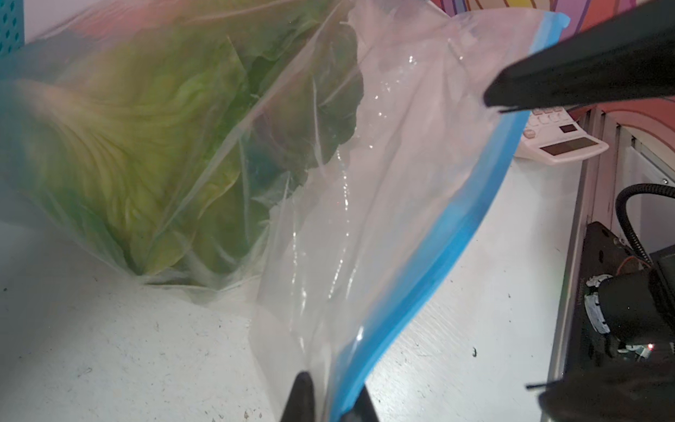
Is point (597,303) more than 50 centimeters from where the picture was taken?
no
As seen in the photo, which lies farther from the camera: point (623,233) or point (127,345)?
point (623,233)
How far back from the lens is point (564,200), in cm? Round it.
46
